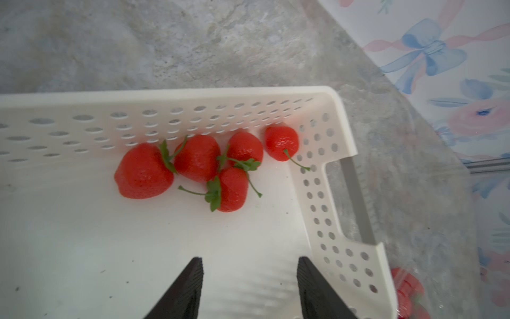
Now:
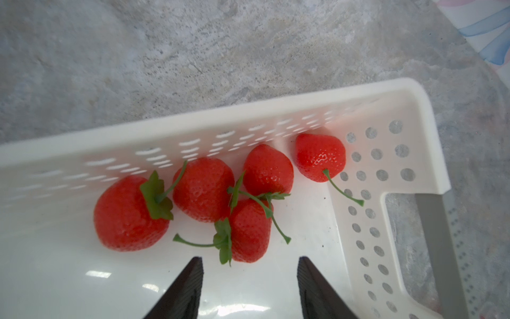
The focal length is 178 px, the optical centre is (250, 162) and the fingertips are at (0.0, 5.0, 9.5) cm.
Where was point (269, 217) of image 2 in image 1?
[246, 179]
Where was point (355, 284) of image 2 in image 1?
[312, 242]
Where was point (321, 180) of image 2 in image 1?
[283, 159]
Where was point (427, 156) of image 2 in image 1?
[342, 133]
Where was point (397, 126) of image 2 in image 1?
[326, 116]
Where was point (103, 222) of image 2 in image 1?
[129, 169]
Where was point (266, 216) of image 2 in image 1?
[244, 177]
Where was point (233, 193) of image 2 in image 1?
[221, 159]
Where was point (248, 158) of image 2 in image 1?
[230, 139]
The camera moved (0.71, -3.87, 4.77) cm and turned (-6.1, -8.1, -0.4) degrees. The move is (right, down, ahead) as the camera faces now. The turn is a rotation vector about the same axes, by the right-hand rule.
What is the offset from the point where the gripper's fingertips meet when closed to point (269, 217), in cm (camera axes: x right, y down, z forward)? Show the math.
Same point in image 1: (246, 179)
Lens distortion: small
Without the rotation = (246, 179) rotated by (6.1, 8.1, 0.4) degrees = (271, 160)
Parallax in y = 160 - 217 = -57 px
Pixels from centre = 160 - 162 = -2 px
Depth = (focal length * move down - pixels from centre * move ahead) / parallax = (178 * (-3.87) - (-2) * 4.77) / (-57) = (-688.86 - (-9.54)) / (-57) = -679.32 / (-57) = 11.9 cm
Right of the camera ~ 1.3 cm
Down from the camera ~ 3.4 cm
From the fingertips = (right, down, depth) - fingertips = (1.3, 3.4, 11.9) - (0.0, 5.0, 9.5) = (1.3, -1.6, 2.4) cm
Is that point where the fingertips would close? no
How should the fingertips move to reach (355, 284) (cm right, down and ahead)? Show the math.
Same point in image 1: (312, 242)
Lens distortion: small
Without the rotation = (312, 242) rotated by (6.1, 8.1, 0.4) degrees = (338, 225)
Parallax in y = 225 - 284 = -59 px
Pixels from centre = 225 - 162 = 63 px
Depth = (focal length * move down - pixels from centre * move ahead) / parallax = (178 * (-3.87) - 63 * 4.77) / (-59) = (-688.86 - 300.51) / (-59) = -989.37 / (-59) = 16.8 cm
Right of the camera ~ 9.9 cm
Down from the camera ~ 10.8 cm
From the fingertips = (right, down, depth) - fingertips = (9.9, 10.8, 16.8) - (0.0, 5.0, 9.5) = (9.9, 5.8, 7.3) cm
Is that point where the fingertips would close? no
